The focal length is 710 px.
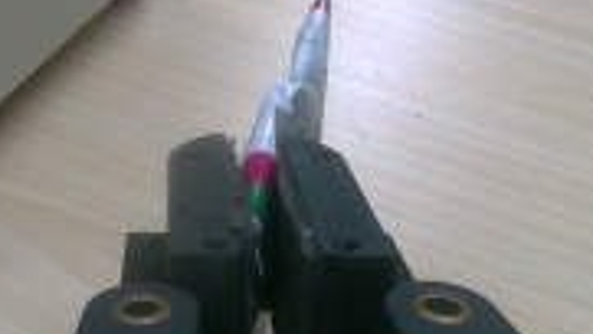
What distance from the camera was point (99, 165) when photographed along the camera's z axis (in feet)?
0.788

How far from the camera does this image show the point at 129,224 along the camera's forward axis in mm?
224

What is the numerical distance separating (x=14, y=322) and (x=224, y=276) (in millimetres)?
138

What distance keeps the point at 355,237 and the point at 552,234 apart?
194 mm

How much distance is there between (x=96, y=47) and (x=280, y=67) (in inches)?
3.02

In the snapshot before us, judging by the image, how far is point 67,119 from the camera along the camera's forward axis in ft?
0.828

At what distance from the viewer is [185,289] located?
0.078 meters

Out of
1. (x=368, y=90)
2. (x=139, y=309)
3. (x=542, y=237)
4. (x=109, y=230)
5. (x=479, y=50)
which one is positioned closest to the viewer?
(x=139, y=309)

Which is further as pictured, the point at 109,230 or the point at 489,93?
the point at 489,93

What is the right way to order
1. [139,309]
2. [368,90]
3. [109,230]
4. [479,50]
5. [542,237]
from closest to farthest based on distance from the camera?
[139,309] < [109,230] < [542,237] < [368,90] < [479,50]

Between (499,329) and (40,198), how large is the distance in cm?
18.4

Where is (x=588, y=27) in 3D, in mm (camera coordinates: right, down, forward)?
(137, -67, 364)

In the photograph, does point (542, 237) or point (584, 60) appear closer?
point (542, 237)

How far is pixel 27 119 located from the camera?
0.816 feet

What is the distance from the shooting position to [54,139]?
24.4 centimetres

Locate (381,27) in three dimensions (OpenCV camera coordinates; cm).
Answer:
(3.7, -6.4, 33.3)

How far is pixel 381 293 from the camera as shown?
0.078 m

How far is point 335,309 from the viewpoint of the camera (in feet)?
0.256

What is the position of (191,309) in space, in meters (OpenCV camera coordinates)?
(-0.011, 0.014, 0.071)

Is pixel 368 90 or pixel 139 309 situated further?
pixel 368 90

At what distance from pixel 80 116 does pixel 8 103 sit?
2.8cm

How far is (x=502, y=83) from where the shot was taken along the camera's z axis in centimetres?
31.8

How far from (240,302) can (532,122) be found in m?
0.244
